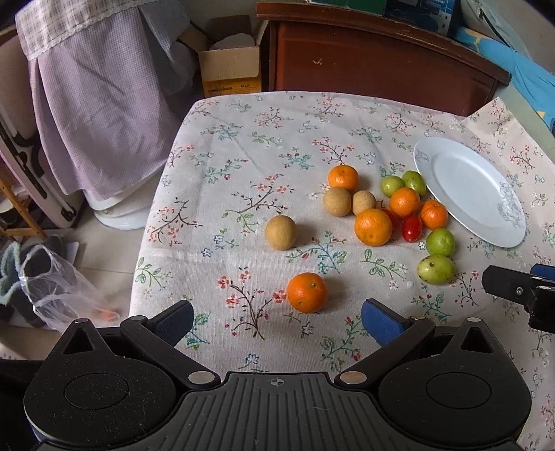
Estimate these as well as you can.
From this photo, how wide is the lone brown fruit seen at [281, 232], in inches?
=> 1.1
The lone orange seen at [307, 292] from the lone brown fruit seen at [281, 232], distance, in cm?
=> 5.6
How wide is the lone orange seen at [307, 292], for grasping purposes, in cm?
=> 2.9
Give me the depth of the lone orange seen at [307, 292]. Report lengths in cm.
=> 17.5
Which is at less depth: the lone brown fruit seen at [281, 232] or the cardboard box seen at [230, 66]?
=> lone brown fruit
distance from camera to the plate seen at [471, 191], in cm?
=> 28.1
